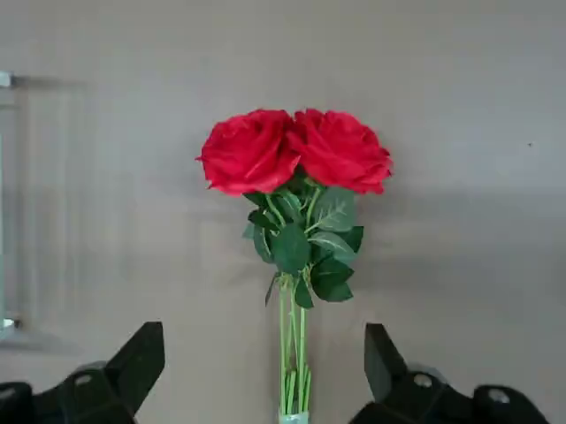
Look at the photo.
Question: What distance is the spot at pixel 223,66 from the camera at? Report lengths in cm.
Answer: 38.6 cm.

Question: Determine the distance from the spot at pixel 187,84 to the spot at pixel 307,408. Report lengths in cm.
Answer: 41.1 cm.

Question: What's the depth to the spot at pixel 187,84? Report lengths in cm.
Answer: 39.0 cm.

Question: What's the depth to the spot at pixel 214,336? Report lengths in cm.
Answer: 42.2 cm.

Question: Estimate how far from the lens the spot at pixel 168,149 is. Report lengths in cm.
Answer: 39.9 cm.

Question: Using depth, how far is the spot at pixel 236,223 from the spot at pixel 223,66? Report lengths in cm.
Answer: 18.0 cm.

Question: Camera distance of the spot at pixel 322,19? Report lengths in cm.
Answer: 37.6 cm.

